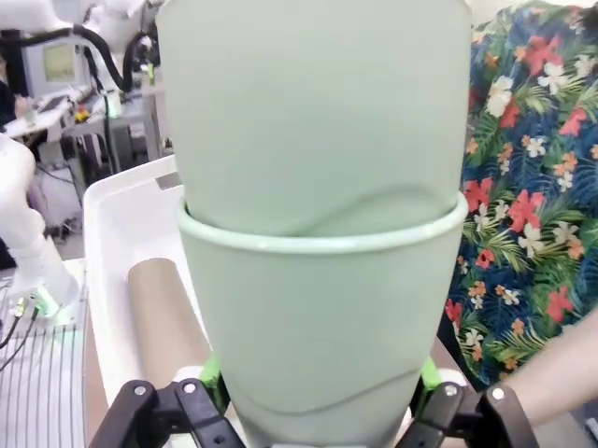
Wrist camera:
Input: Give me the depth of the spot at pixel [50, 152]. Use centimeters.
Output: About 186.4 cm from the camera.
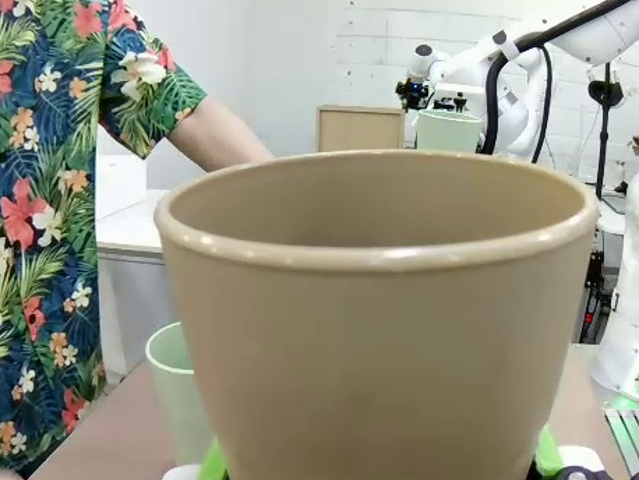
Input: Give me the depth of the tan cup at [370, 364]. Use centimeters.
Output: About 6.4 cm from the camera.
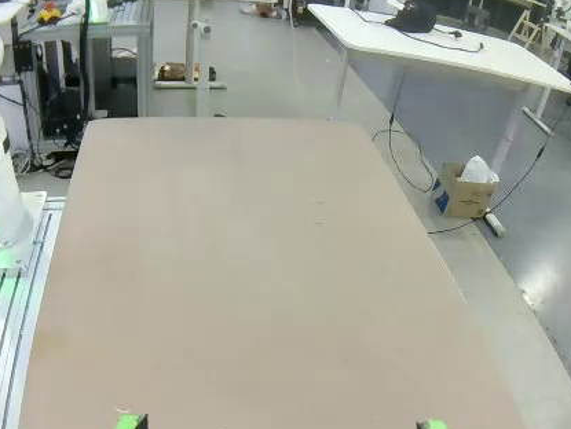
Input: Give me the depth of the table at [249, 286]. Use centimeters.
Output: About 66.3 cm from the camera.
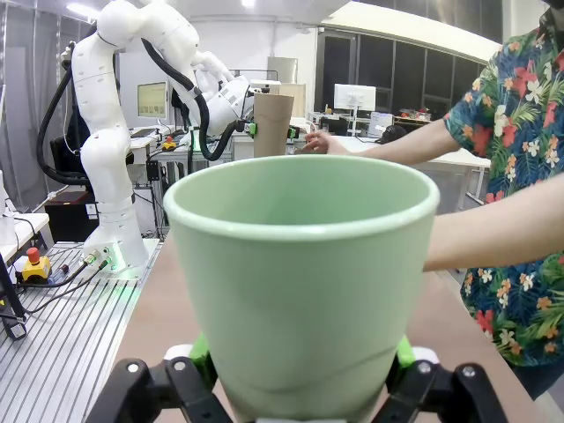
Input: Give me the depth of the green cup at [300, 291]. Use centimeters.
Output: About 6.3 cm from the camera.
